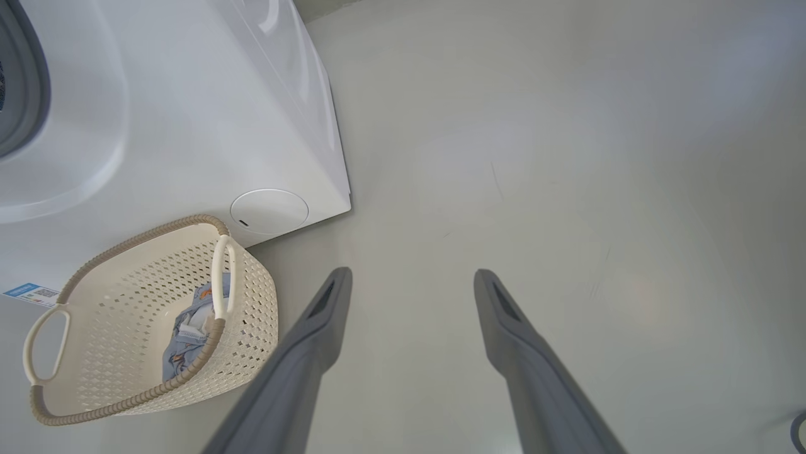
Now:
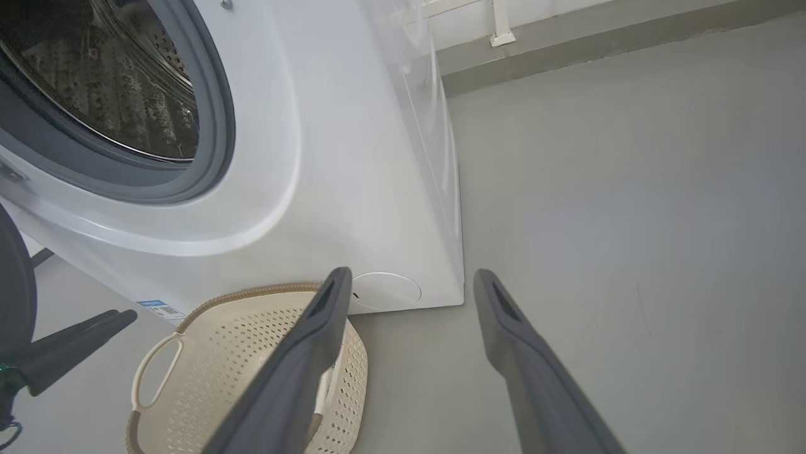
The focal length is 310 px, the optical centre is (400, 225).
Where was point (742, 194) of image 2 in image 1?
[564, 72]
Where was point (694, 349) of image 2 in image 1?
[530, 198]
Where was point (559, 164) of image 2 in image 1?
[423, 72]
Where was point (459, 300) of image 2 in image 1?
[346, 207]
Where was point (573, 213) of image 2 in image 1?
[436, 113]
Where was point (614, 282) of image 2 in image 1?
[471, 162]
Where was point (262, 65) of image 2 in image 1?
out of view
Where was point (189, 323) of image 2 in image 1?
[70, 292]
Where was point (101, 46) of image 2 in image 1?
out of view
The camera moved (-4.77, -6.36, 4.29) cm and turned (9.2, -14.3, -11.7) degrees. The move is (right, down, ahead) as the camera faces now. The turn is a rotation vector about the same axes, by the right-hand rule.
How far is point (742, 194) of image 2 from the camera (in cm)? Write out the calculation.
Same point in image 1: (564, 72)
Lens distortion: too large to triangulate
Estimated depth ≈ 42.2 cm
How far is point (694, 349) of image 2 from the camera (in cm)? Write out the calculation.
Same point in image 1: (530, 198)
Lens distortion: too large to triangulate
Estimated depth ≈ 32.9 cm
